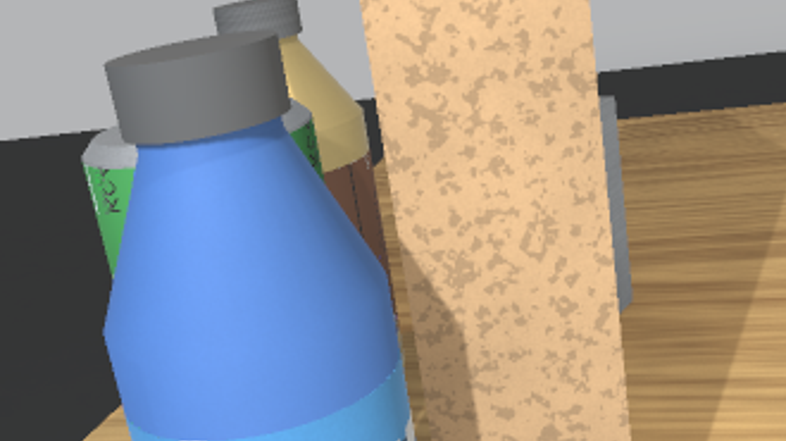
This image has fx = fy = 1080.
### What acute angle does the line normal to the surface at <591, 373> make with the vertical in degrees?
90

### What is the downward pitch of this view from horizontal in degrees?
16

